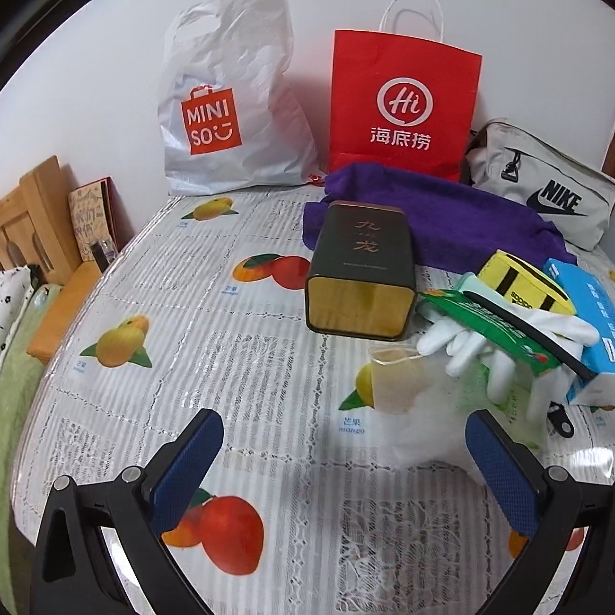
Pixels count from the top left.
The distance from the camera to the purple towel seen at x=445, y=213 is 0.399 m.
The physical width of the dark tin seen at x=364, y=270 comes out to 0.075 m.
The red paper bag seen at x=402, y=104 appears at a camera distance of 0.337 m.
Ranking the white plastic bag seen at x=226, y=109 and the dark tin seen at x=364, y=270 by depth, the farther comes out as the white plastic bag.
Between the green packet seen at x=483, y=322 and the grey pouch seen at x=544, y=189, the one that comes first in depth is the green packet.
